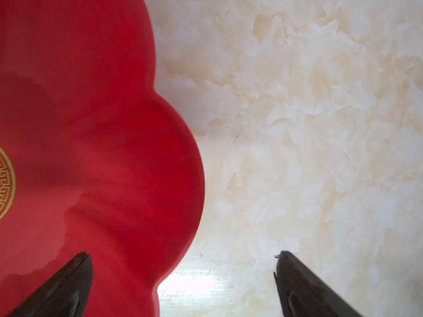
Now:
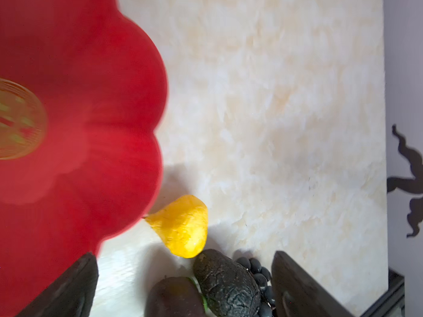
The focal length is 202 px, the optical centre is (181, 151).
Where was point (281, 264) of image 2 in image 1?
on the gripper
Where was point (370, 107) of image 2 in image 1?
out of view
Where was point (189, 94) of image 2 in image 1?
[361, 229]
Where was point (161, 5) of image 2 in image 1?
[368, 134]
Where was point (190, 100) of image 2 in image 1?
[360, 235]
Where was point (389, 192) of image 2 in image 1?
out of view
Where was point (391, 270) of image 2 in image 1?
out of view
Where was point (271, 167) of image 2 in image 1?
out of view
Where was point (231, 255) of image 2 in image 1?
out of view
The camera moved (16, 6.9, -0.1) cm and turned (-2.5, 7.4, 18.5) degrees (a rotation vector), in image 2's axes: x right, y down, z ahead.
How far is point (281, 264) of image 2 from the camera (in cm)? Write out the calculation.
In image 1: it moves with the camera, so can't triangulate
Estimated depth: about 8.7 cm
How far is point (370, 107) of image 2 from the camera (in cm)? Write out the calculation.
In image 1: out of view, so can't triangulate
Estimated depth: about 41.1 cm
